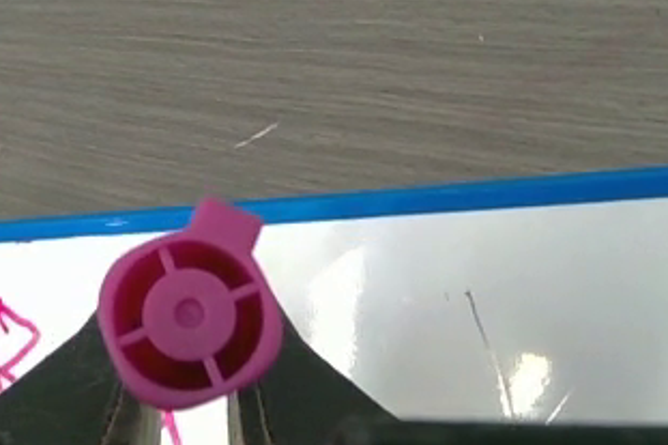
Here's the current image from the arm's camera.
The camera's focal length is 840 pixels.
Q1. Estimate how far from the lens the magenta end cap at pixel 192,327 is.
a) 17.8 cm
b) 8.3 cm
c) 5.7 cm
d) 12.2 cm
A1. b

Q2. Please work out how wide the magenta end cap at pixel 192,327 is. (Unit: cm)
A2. 1.7 cm

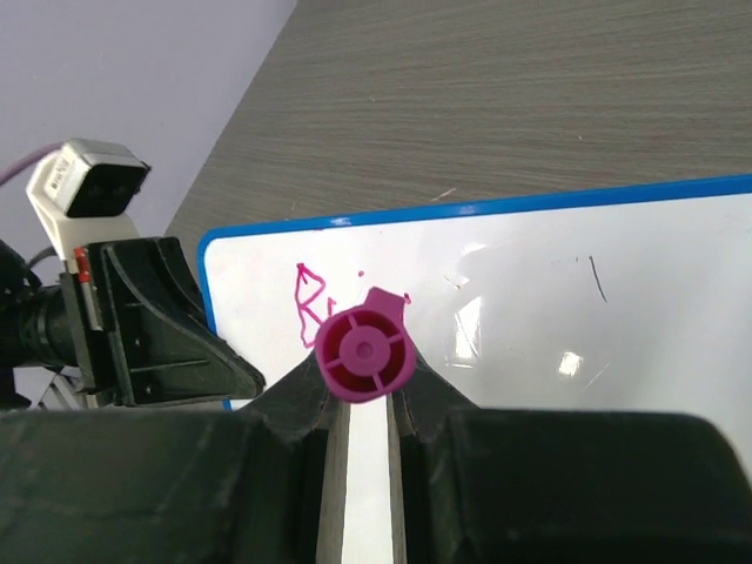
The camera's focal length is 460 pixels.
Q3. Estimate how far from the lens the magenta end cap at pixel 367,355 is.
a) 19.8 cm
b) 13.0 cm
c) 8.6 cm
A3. c

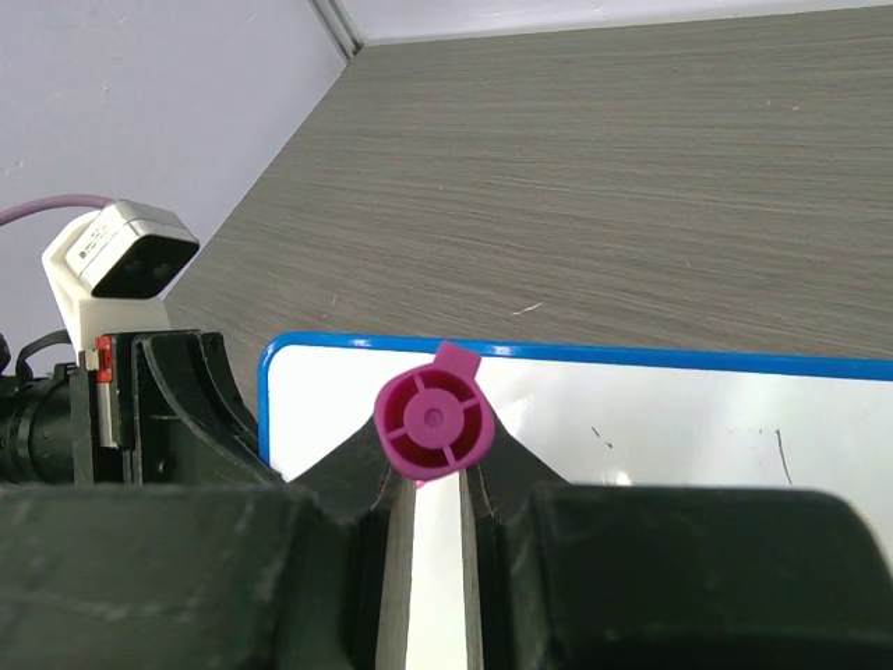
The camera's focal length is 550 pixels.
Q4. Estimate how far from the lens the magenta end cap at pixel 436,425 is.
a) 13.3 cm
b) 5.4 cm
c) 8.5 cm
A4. c

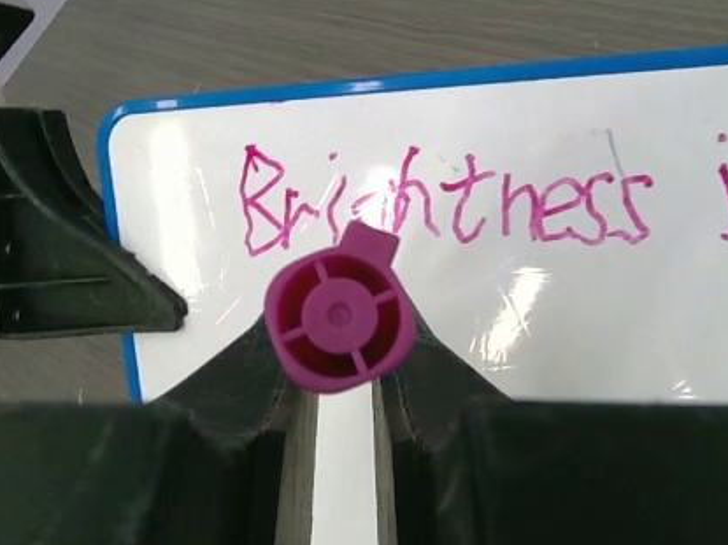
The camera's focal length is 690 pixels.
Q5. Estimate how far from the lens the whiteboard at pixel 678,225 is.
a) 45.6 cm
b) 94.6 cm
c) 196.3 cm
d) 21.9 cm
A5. d

